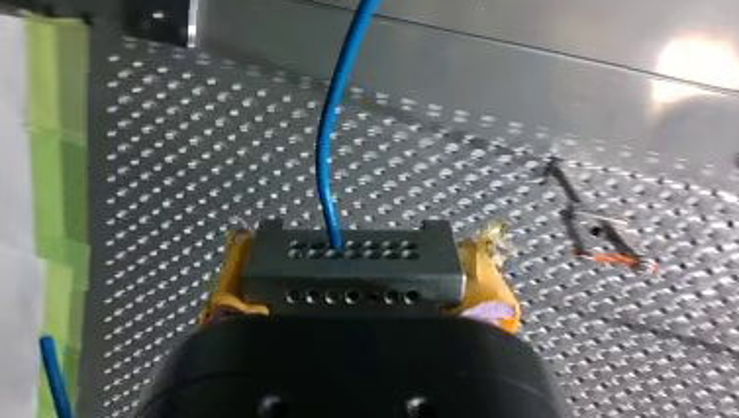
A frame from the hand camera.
sensor-to-connector at (349, 267) distance (cm): 11.7
the surface at (632, 201) vs the surface at (502, 371) closest: surface at (502, 371)
which nearer the surface at (173, 156) vs the surface at (375, 252): surface at (375, 252)
